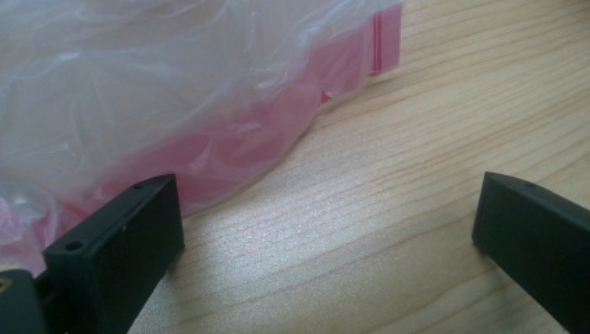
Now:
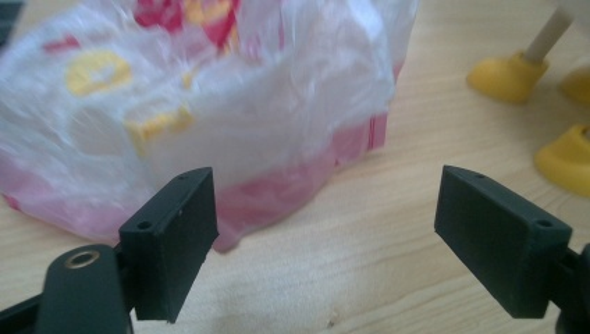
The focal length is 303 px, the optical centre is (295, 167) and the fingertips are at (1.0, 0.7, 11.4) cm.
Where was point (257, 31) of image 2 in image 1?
out of view
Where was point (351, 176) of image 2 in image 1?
[350, 113]
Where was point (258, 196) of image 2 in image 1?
[193, 163]
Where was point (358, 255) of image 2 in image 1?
[370, 235]
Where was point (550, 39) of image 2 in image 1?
out of view
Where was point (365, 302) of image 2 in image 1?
[385, 309]
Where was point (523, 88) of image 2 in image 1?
out of view
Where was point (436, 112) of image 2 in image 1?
[473, 5]
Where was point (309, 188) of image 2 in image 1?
[280, 141]
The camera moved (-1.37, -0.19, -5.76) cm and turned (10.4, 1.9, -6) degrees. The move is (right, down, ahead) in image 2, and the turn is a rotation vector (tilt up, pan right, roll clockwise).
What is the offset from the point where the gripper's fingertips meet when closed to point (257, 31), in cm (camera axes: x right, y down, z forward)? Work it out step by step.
Same point in image 1: out of view, so can't triangulate
Depth ~ 14.1 cm
Right of the camera = (x - centre x) * depth / focal length = (257 - 295) * 14.1 / 303 = -1.8 cm
Down from the camera = (y - centre y) * depth / focal length = (31 - 167) * 14.1 / 303 = -6.3 cm
Offset = (right, down, depth) - fingertips = (-1.8, -6.3, 14.1) - (1.0, 0.7, 11.4) = (-2.8, -7.0, 2.7) cm
Between the fingers? no
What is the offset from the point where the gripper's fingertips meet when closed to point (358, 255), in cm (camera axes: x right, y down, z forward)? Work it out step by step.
Same point in image 1: (370, 235)
Lens distortion: small
Without the rotation = (370, 235) rotated by (-10.4, -1.9, 6) degrees = (353, 303)
Shift in y = 303 - 255 = 48 px
Pixels from centre = 303 - 167 = 136 px
Depth = (focal length * move down - pixels from centre * move ahead) / shift = (303 * (-0.19) - 136 * (-5.76)) / 48 = (-57.57 - (-783.36)) / 48 = 725.79 / 48 = 15.1 cm
Right of the camera = (x - centre x) * depth / focal length = (358 - 295) * 15.1 / 303 = 3.1 cm
Down from the camera = (y - centre y) * depth / focal length = (255 - 167) * 15.1 / 303 = 4.4 cm
Offset = (right, down, depth) - fingertips = (3.1, 4.4, 15.1) - (1.0, 0.7, 11.4) = (2.1, 3.7, 3.7) cm
Between the fingers? no
